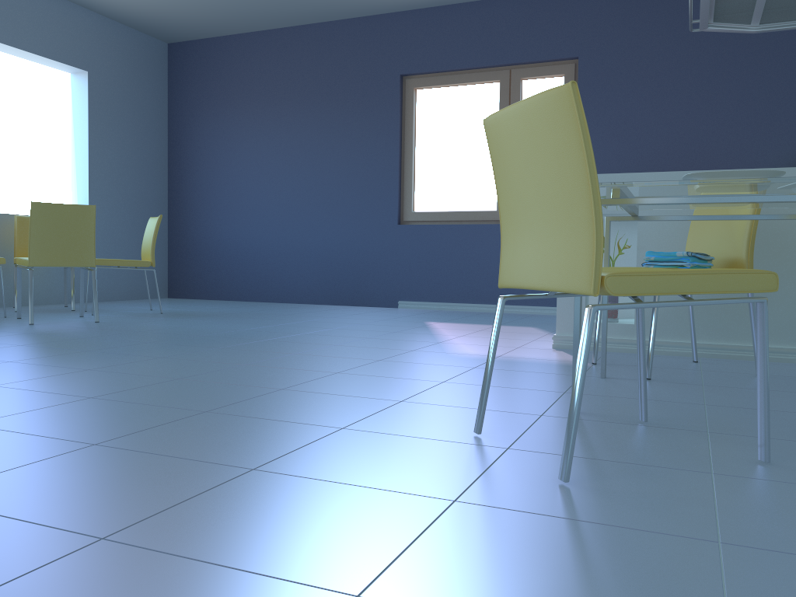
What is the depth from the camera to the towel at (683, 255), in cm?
254.9
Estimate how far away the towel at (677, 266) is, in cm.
255.5
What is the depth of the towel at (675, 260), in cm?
255.1
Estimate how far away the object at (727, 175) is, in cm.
171.1
